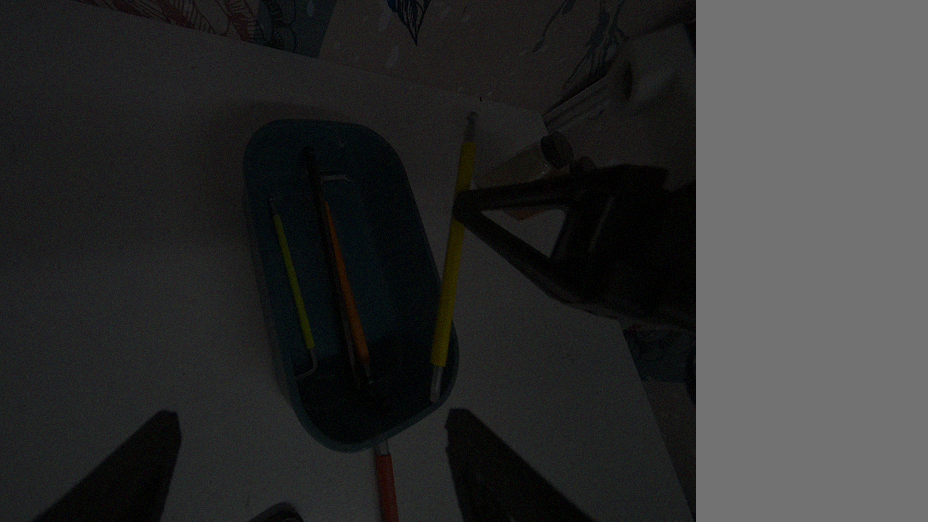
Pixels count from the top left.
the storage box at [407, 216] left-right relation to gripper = right
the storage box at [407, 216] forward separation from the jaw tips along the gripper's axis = 21 cm
